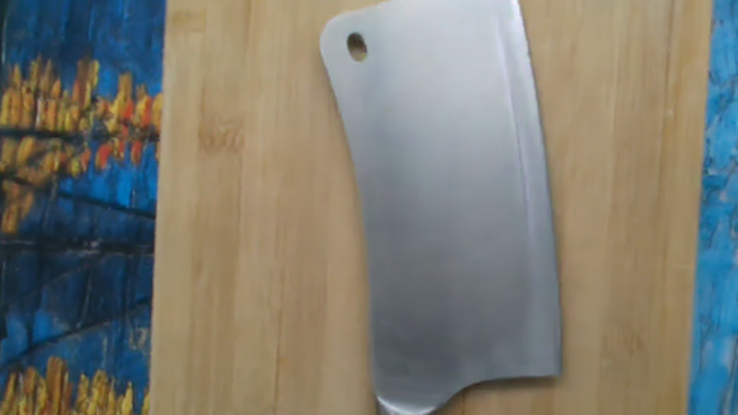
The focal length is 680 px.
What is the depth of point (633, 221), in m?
0.29
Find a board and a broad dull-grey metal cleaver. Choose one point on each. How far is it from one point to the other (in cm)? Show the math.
Board: pixel (260, 362), depth ≈ 29.8 cm
Broad dull-grey metal cleaver: pixel (424, 53), depth ≈ 29.2 cm
Gap across the image ≈ 15.1 cm
Depth gap = 29.8 − 29.2 = 0.6 cm
Distance = √(gap across the image² + depth gap²) = √(15.1² + 0.6²) = 15.1 cm
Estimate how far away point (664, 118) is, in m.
0.29
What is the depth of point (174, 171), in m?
0.30
